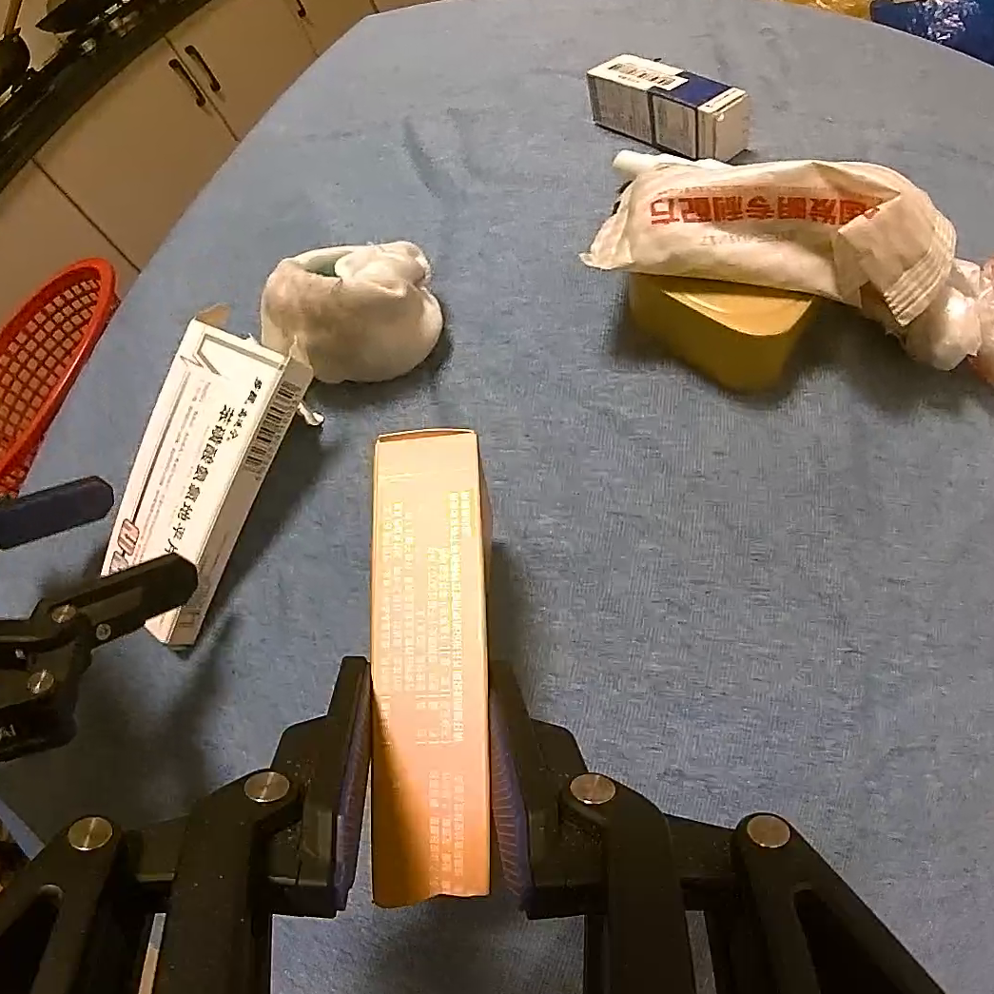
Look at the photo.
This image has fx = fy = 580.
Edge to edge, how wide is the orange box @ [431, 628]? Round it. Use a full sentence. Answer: The real width of the orange box @ [431, 628] is roughly 0.02 metres.
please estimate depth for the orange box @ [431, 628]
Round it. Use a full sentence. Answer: The z-distance from the camera to the orange box @ [431, 628] is 0.11 metres.
